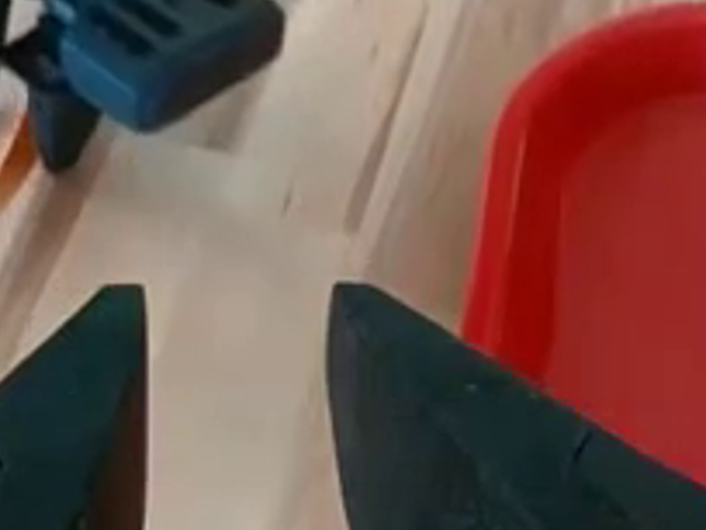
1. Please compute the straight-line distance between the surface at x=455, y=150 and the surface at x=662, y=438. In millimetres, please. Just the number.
108
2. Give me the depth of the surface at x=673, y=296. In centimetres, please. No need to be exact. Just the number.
33
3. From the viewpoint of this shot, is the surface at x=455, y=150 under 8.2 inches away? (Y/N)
N.
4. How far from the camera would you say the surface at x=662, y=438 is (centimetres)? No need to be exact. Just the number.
31
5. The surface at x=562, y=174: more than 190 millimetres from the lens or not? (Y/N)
Y.
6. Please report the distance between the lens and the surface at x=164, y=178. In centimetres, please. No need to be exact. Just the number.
37
